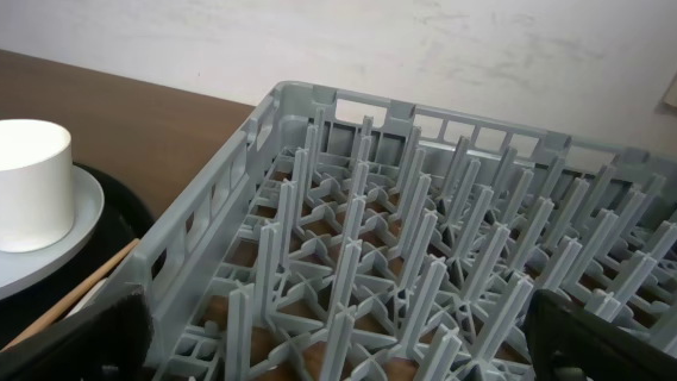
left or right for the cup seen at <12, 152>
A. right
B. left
B

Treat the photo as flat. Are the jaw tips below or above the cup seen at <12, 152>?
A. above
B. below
B

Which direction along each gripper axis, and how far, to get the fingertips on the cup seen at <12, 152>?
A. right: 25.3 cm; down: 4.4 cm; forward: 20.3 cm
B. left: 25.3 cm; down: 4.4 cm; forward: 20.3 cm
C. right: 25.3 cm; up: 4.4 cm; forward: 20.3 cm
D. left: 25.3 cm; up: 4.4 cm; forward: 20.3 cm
B

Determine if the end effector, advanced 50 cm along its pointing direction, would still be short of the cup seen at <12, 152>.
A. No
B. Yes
A

